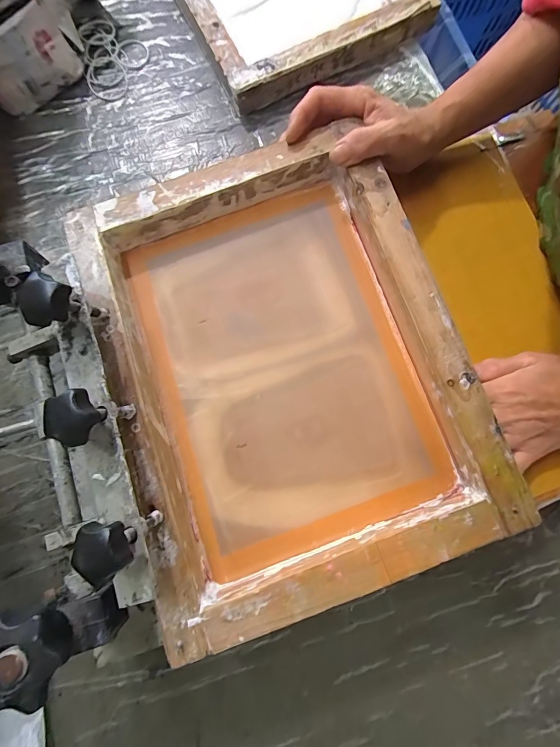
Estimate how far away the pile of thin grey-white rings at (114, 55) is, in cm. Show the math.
Endpoints: (106, 19), (106, 102)
Physical size: about 10.2 cm
Size in the image = 102 - 19 = 83 px
Focal length: about 350 px
Distance = focal length * physical size / size in the image = 350 * 10.2 / 83 = 43.0 cm
